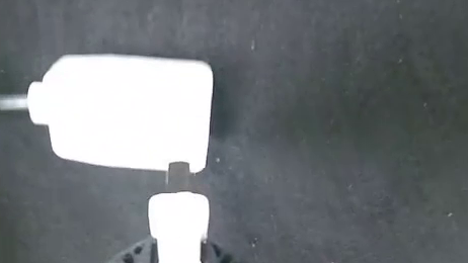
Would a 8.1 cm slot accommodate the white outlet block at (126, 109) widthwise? Yes.
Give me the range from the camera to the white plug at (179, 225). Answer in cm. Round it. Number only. 12
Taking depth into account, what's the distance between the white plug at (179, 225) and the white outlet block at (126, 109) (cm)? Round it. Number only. 4
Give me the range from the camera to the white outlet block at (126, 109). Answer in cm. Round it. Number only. 14
